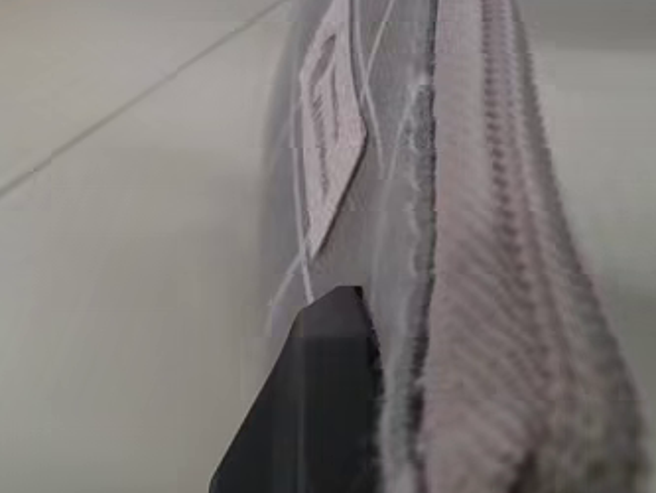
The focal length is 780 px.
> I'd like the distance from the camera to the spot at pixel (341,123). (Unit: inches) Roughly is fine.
5 inches
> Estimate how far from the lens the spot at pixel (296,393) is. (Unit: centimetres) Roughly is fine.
7 centimetres
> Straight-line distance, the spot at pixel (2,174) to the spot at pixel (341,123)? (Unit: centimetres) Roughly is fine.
23 centimetres
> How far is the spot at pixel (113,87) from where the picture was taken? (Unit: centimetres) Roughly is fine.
36 centimetres
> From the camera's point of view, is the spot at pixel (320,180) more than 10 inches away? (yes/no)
No
